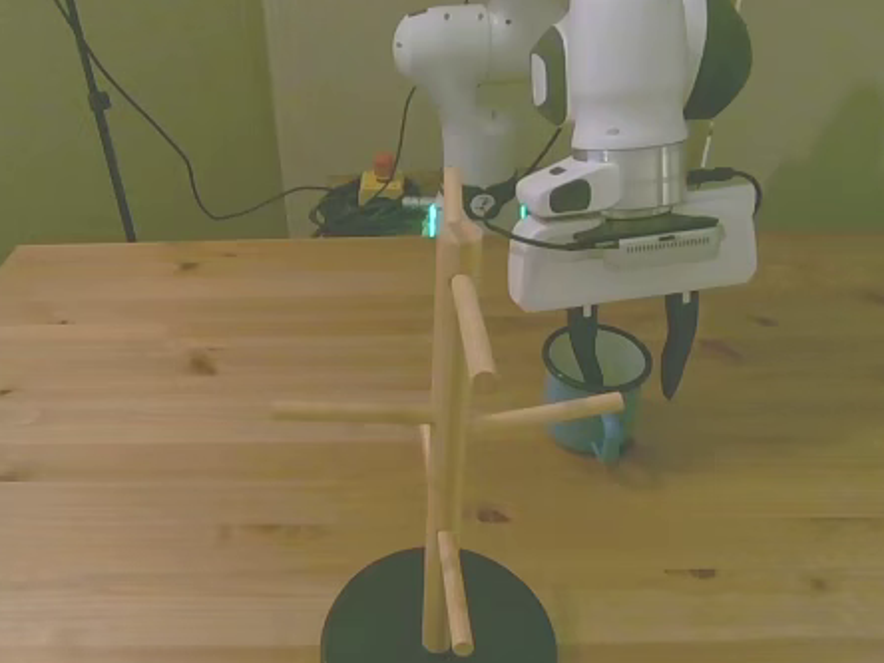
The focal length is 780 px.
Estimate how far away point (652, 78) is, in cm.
55.7
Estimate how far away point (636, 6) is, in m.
0.546
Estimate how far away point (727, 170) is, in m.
0.621
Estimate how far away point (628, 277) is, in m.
0.626
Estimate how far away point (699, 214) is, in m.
0.615
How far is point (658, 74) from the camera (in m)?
0.557
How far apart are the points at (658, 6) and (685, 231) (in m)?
0.176
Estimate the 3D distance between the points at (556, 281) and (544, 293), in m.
0.013
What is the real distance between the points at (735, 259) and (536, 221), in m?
0.169
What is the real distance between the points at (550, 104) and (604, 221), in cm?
10.7
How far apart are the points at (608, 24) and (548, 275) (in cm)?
19.0
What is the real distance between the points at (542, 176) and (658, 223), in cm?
9.6
